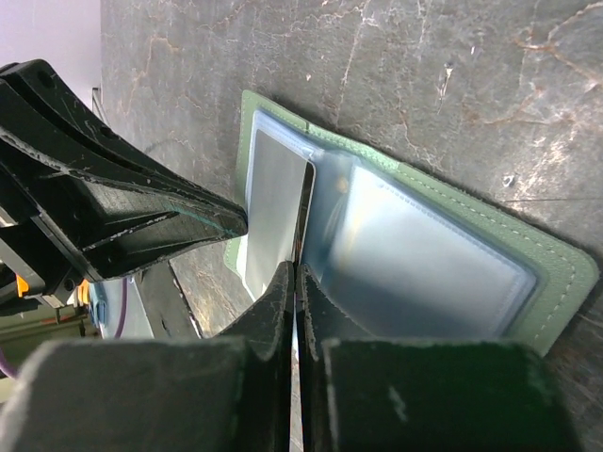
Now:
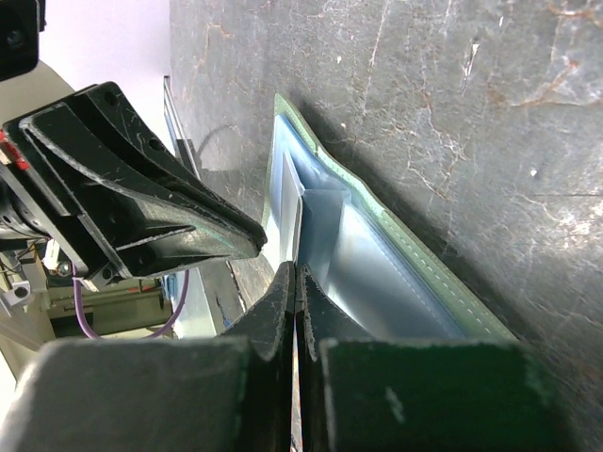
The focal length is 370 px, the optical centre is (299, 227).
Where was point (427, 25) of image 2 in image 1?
[401, 50]
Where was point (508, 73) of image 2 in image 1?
[481, 95]
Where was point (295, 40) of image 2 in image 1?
[258, 56]
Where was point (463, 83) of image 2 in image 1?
[438, 102]
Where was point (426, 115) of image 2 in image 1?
[402, 130]
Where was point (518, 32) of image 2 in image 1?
[489, 60]
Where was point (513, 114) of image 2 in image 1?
[486, 130]
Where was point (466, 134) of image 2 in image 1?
[443, 148]
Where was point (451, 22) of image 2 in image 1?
[425, 48]
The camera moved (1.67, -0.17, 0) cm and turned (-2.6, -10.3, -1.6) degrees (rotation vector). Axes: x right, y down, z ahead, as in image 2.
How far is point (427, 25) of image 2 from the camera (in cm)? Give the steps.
In image 1: (401, 50)
Lens distortion: small
With the camera's turn undone = (401, 50) rotated by (2.6, 10.3, 1.6) degrees = (487, 19)
Disparity in x = 487 − 427 = 60 px
Pixels from centre = 487 − 299 = 188 px
Depth = (focal length × move right − pixels from centre × move ahead) / disparity = (370 × 1.67 − 188 × 0) / 60 = (617.9 − 0) / 60 = 617.9 / 60 = 10.3 cm
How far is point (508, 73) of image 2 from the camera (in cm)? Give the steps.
In image 1: (481, 95)
Lens distortion: small
With the camera's turn undone = (481, 95) rotated by (2.6, 10.3, 1.6) degrees = (582, 66)
Disparity in x = 582 − 508 = 74 px
Pixels from centre = 582 − 299 = 283 px
Depth = (focal length × move right − pixels from centre × move ahead) / disparity = (370 × 1.67 − 283 × 0) / 74 = (617.9 − 0) / 74 = 617.9 / 74 = 8.3 cm
